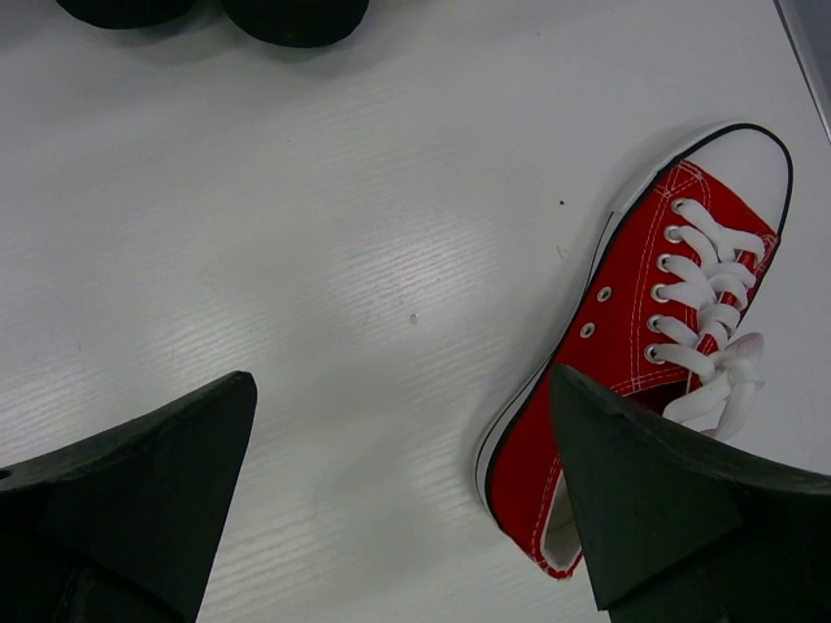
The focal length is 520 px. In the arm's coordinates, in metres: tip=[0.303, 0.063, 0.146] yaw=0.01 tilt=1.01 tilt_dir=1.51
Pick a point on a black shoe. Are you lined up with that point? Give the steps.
Black shoe: pixel (283, 22)
Going straight down, the gripper lands at: (382, 382)
Error right in the picture ≈ -0.046 m
Error up in the picture ≈ 0.158 m
Picture right, in the arm's axes = (cos(yaw), sin(yaw)) = (cos(0.01), sin(0.01)) = (1.000, 0.010)
Picture up, in the arm's axes = (-sin(yaw), cos(yaw)) = (-0.010, 1.000)
Move = error right × picture right + error up × picture up = -0.046 × (1.000, 0.010) + 0.158 × (-0.010, 1.000) = (-0.048, 0.158) m
New position = tip + move = (0.303, 0.063) + (-0.048, 0.158) = (0.255, 0.221) m
Length of the move = √((-0.048)² + 0.158²) = 0.165 m
Lined up (within 0.02 m)? 0.165 ≥ 0.02, so no
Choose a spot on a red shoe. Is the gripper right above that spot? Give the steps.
Red shoe: pixel (688, 245)
Going straight down, the gripper lands at: (382, 382)
Error right in the picture ≈ 0.143 m
Error up in the picture ≈ 0.062 m
Picture right, in the arm's axes = (cos(yaw), sin(yaw)) = (cos(0.01), sin(0.01)) = (1.000, 0.010)
Picture up, in the arm's axes = (-sin(yaw), cos(yaw)) = (-0.010, 1.000)
Move = error right × picture right + error up × picture up = 0.143 × (1.000, 0.010) + 0.062 × (-0.010, 1.000) = (0.142, 0.063) m
New position = tip + move = (0.303, 0.063) + (0.142, 0.063) = (0.445, 0.126) m
Length of the move = √(0.142² + 0.063²) = 0.155 m
Lined up (within 0.02 m)? 0.155 ≥ 0.02, so no
